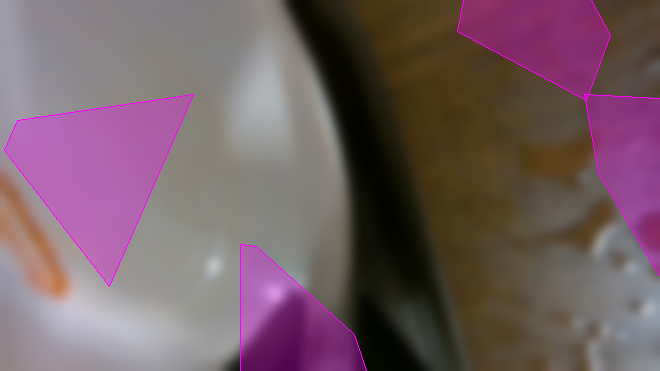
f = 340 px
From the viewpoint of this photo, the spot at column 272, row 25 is 9cm away.
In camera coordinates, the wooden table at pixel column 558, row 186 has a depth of 8cm.
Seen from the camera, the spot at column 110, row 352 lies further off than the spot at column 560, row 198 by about 6cm.
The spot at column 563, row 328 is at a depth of 9cm.
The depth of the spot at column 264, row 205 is 10cm.
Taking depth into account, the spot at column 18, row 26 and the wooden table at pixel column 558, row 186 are 17cm apart.
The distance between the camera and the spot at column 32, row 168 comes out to 13cm.
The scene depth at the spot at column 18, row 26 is 11cm.
